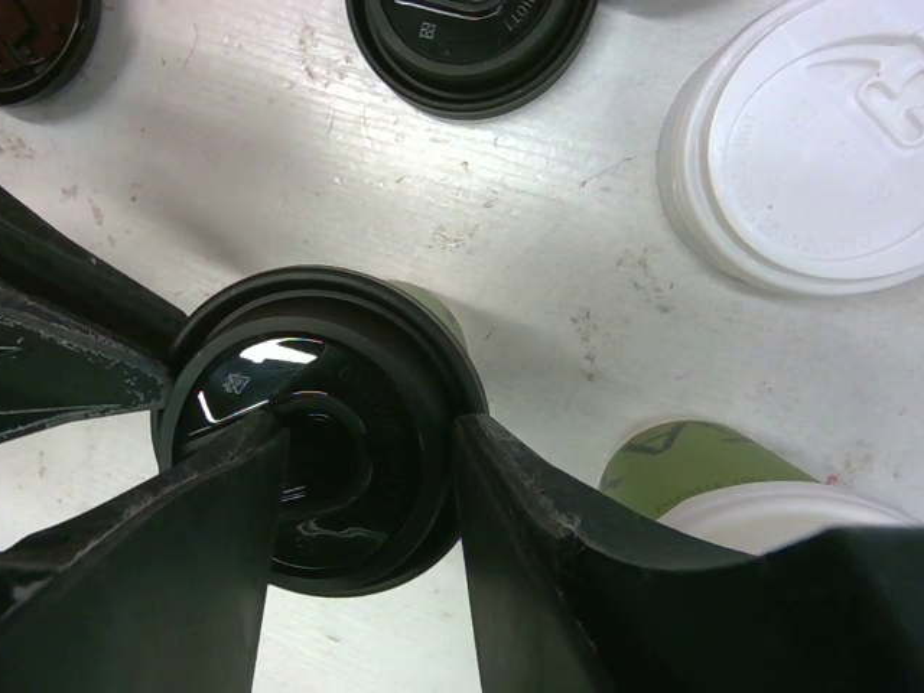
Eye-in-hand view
Input: how far forward must the claw go to be level with the black lid at (2, 49)
Tell me briefly.
Output: Approximately 19.1 cm.
Input: Operator question: is the white lid at (754, 519) to the gripper's left in this view? True or false?
Output: false
Input: left/right distance from the fingertips to the black lid at (2, 49)
Tell me briefly.
Output: Estimate: 16.0 cm left.
